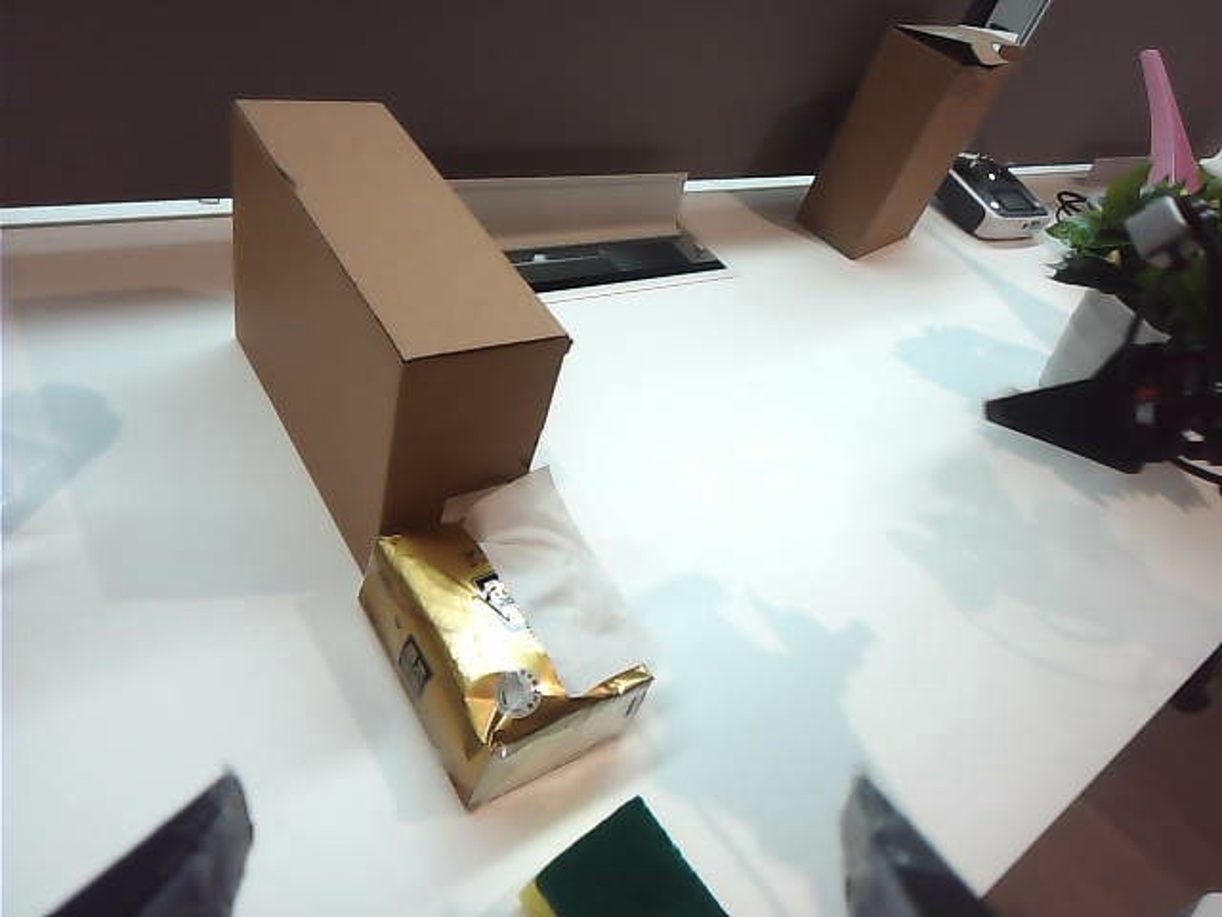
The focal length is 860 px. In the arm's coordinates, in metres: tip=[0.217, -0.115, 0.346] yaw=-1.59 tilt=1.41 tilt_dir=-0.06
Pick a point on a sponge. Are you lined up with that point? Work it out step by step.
Sponge: at (625, 870)
Spot straight below the gripper: below the picture
Offset right in the picture ≈ 0.083 m
Offset up in the picture ≈ 0.147 m
Picture right, in the arm's axes = (cos(yaw), sin(yaw)) = (cos(-1.59), sin(-1.59)) = (-0.019, -1.000)
Picture up, in the arm's axes = (-sin(yaw), cos(yaw)) = (1.000, -0.019)
Move = offset right × picture right + offset up × picture up = 0.083 × (-0.019, -1.000) + 0.147 × (1.000, -0.019) = (0.145, -0.086) m
New position = tip + move = (0.217, -0.115) + (0.145, -0.086) = (0.362, -0.201) m
Distance to move = √(0.145² + (-0.086)²) = 0.169 m
Lined up (within 0.02 m)? 0.169 ≥ 0.02, so no
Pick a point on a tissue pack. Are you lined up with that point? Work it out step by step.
Tissue pack: at (503, 721)
Spot straight below the gripper: below the picture
Offset right in the picture ≈ 0.014 m
Offset up in the picture ≈ 0.190 m
Picture right, in the arm's axes = (cos(yaw), sin(yaw)) = (cos(-1.59), sin(-1.59)) = (-0.019, -1.000)
Picture up, in the arm's axes = (-sin(yaw), cos(yaw)) = (1.000, -0.019)
Move = offset right × picture right + offset up × picture up = 0.014 × (-0.019, -1.000) + 0.190 × (1.000, -0.019) = (0.190, -0.018) m
New position = tip + move = (0.217, -0.115) + (0.190, -0.018) = (0.407, -0.133) m
Distance to move = √(0.190² + (-0.018)²) = 0.191 m
Lined up (within 0.02 m)? 0.191 ≥ 0.02, so no
